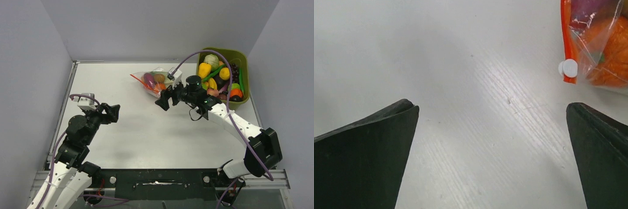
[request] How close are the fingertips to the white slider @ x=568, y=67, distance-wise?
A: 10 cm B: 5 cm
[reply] A
